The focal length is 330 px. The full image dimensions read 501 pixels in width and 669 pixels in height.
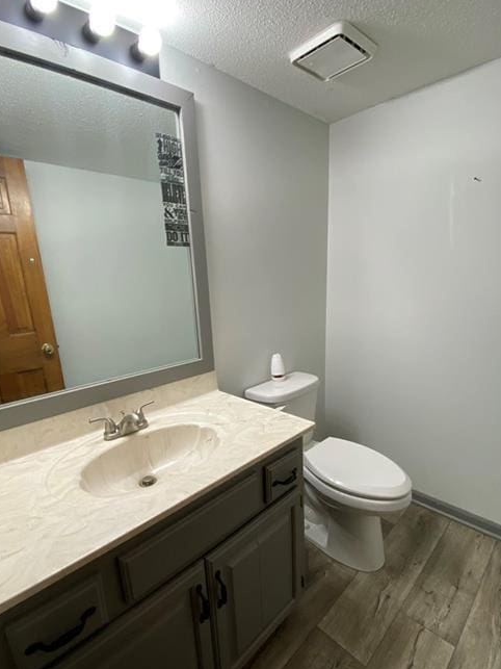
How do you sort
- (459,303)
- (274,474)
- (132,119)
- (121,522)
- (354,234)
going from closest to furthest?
1. (121,522)
2. (274,474)
3. (132,119)
4. (459,303)
5. (354,234)

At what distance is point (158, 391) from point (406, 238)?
1.43 meters

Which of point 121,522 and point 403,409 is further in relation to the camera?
point 403,409

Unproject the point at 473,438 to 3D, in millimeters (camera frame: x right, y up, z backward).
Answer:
(1109, -524, -1627)

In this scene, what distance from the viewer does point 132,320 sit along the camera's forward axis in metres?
1.27

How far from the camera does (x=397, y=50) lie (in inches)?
52.5

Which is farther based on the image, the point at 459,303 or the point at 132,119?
the point at 459,303

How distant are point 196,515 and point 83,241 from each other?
963 millimetres

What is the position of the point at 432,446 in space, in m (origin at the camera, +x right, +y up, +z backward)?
(0.99, -0.62, -1.77)

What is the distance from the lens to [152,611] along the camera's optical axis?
72 cm

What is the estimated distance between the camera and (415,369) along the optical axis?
178 cm

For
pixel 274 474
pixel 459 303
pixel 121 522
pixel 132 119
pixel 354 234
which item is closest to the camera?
pixel 121 522

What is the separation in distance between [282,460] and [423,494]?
4.28 ft

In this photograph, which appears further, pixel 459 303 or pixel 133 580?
pixel 459 303

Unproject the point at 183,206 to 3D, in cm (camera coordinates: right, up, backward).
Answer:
(-27, 50, -133)

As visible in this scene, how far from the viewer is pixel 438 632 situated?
3.86 feet

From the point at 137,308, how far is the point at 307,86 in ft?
4.08

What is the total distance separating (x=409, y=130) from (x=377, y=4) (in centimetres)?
67

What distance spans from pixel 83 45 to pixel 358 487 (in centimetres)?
180

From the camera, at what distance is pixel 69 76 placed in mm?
1067

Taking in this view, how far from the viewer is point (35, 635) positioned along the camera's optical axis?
0.55 metres

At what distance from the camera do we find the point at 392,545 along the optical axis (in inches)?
62.4

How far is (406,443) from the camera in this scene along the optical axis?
73.2 inches
